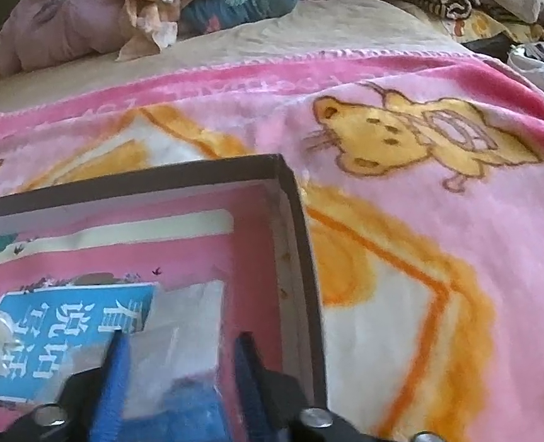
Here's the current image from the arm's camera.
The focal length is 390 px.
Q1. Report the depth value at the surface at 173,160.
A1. I'd say 34 cm.

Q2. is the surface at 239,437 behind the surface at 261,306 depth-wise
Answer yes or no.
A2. No.

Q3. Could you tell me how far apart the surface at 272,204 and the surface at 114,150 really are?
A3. Estimated: 21 cm.

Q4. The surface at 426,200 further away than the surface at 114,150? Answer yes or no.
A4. No.

